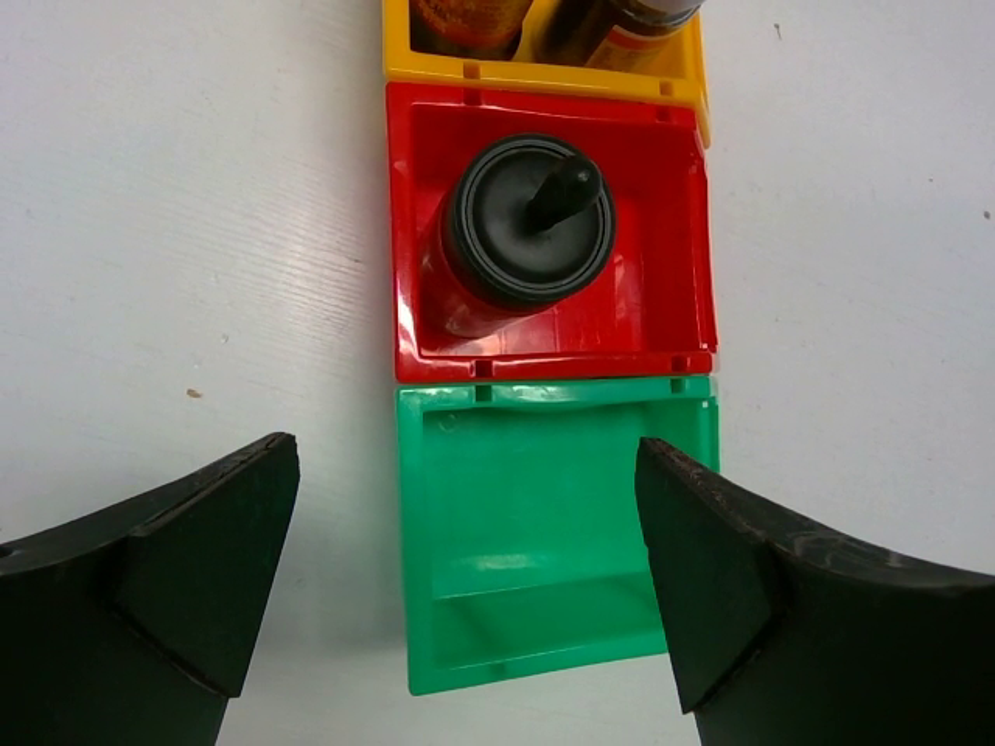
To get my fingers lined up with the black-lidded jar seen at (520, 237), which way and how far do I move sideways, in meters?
right 0.017 m
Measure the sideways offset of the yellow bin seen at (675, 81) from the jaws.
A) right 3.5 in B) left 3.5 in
A
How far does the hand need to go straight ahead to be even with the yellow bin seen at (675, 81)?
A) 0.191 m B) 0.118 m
A
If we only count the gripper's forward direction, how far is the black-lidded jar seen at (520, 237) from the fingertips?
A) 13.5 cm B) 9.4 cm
B
